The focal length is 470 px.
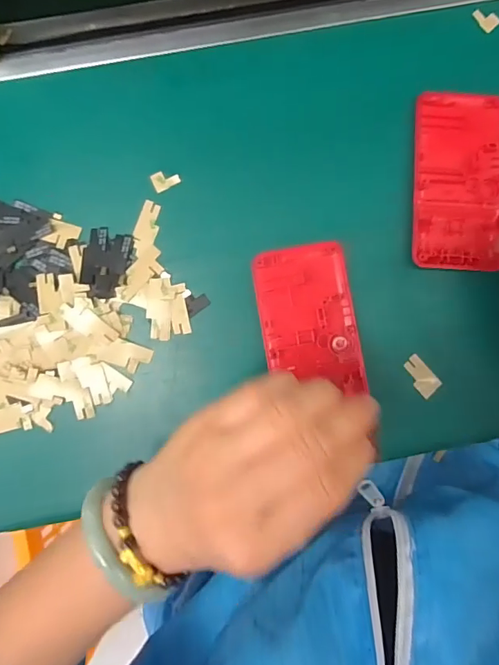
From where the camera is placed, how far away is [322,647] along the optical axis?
0.228m

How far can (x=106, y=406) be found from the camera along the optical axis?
0.329m

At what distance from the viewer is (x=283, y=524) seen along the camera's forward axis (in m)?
0.189

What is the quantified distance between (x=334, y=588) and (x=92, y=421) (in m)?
0.184

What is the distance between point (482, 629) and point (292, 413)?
0.485ft

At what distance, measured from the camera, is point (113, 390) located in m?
0.327

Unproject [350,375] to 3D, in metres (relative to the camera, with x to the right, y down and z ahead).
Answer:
(0.067, 0.026, 0.307)

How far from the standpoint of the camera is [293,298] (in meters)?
0.310

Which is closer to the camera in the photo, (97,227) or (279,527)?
(279,527)

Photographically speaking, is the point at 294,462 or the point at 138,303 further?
the point at 138,303

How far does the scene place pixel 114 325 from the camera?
0.321 m

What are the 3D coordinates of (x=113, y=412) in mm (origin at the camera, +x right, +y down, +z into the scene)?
(-90, 50, 329)

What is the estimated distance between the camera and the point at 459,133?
0.297 meters

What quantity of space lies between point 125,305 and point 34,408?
0.090m

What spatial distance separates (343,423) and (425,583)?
3.64 inches

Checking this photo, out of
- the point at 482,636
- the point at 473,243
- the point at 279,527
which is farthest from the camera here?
the point at 473,243

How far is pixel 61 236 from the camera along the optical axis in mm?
322

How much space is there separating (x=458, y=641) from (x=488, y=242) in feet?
0.737

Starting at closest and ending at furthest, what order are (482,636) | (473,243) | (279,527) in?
(279,527), (482,636), (473,243)

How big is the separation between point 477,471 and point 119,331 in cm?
30.8

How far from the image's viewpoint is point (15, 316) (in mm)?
322

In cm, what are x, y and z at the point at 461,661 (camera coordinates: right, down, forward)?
(9.5, 14.4, 21.8)

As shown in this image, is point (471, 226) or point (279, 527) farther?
point (471, 226)
